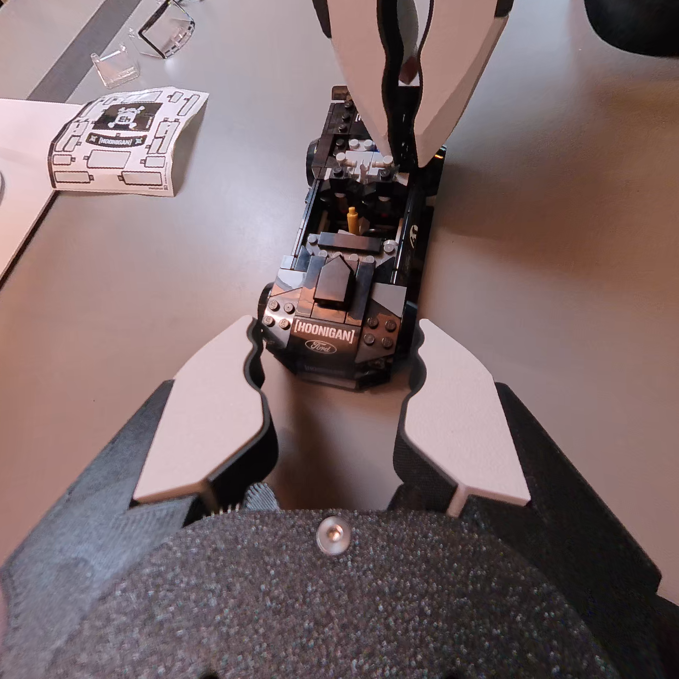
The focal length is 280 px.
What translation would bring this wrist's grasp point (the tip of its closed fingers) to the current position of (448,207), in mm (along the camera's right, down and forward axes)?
(67, -70, 28)

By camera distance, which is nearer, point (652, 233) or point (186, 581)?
point (186, 581)

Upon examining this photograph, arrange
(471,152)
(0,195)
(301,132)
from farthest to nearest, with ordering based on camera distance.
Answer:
(0,195), (301,132), (471,152)

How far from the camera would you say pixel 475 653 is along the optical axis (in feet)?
0.124

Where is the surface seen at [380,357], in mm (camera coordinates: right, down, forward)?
(18, 8, 126)

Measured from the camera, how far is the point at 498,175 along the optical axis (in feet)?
0.567

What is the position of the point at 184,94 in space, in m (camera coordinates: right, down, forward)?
(-0.125, -0.197, 0.229)

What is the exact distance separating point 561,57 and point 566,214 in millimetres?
122

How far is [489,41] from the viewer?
0.100m

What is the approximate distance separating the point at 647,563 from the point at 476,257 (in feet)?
0.490

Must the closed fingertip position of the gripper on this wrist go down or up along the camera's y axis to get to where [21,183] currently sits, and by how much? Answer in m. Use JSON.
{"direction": "up", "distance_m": 0.116}

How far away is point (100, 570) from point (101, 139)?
28.9 cm

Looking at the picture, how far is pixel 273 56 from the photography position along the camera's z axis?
0.233 metres

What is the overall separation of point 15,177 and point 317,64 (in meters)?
0.261

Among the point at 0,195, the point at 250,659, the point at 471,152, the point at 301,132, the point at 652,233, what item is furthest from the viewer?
the point at 0,195

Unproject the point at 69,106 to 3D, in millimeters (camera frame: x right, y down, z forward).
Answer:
(-235, -202, 248)

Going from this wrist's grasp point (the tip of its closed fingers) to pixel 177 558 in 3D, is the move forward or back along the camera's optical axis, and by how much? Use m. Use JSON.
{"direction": "back", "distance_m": 0.097}

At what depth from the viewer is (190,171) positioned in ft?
0.695

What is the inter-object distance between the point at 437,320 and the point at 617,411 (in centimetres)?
8.9

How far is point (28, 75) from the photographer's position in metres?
0.278

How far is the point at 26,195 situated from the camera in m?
0.225

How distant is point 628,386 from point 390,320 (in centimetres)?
11.5

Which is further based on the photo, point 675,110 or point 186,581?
point 675,110

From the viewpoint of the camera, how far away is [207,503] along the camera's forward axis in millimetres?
61

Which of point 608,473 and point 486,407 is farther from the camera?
point 608,473

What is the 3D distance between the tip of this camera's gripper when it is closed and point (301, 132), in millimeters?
156

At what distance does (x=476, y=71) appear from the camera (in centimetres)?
10.7
